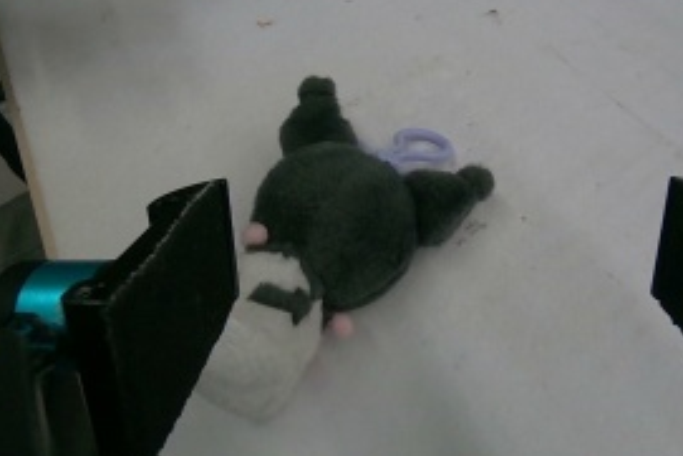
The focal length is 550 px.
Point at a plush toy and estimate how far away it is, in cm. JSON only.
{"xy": [346, 217], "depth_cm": 18.6}
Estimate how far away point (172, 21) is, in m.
0.344
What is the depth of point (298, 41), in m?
0.318
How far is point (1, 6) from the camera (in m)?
0.378
